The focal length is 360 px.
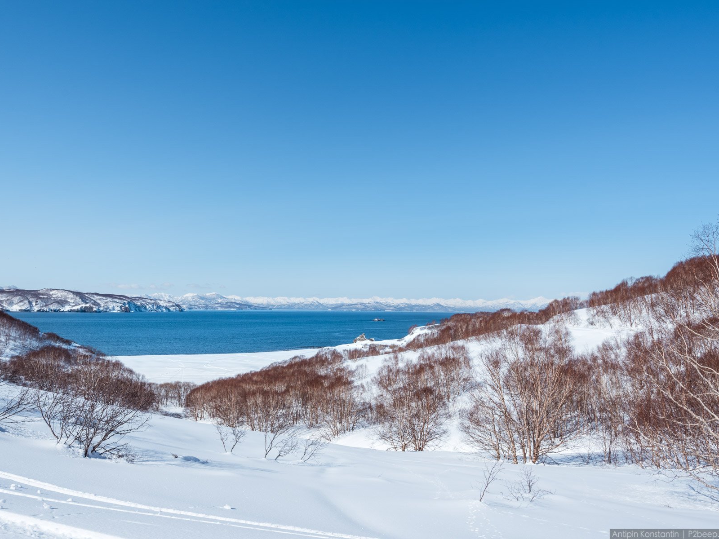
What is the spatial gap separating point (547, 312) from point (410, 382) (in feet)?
123

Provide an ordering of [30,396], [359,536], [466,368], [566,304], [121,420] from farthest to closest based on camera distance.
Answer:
[566,304]
[466,368]
[30,396]
[121,420]
[359,536]

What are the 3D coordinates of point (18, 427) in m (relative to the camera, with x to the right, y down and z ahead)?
(-10.09, 4.69, 11.16)

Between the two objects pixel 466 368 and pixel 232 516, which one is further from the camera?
pixel 466 368

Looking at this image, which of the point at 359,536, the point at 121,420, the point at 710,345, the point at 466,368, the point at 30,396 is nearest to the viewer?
the point at 359,536

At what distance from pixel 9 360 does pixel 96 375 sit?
33033mm

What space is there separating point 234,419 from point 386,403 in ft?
52.7

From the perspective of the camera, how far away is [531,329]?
1928 inches

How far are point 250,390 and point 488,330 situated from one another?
38.5m

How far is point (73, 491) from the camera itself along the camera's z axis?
266 inches

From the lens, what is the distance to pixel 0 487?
6271 millimetres

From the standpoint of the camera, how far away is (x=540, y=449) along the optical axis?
85.1 feet

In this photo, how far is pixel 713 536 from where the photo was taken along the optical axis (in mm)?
7024

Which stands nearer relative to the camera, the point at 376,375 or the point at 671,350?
the point at 671,350

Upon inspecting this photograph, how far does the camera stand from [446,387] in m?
42.0

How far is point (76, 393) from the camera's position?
37.4 feet

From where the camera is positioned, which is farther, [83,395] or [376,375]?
[376,375]

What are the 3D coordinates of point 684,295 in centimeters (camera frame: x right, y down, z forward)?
(1809, 147, 1938)

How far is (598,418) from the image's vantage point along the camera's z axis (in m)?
30.6

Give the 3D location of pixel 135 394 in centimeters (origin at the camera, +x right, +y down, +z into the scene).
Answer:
(-1514, 849, 2522)

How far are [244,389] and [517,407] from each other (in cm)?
3052

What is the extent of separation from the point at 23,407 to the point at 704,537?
2001cm

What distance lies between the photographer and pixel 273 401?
40.1 m
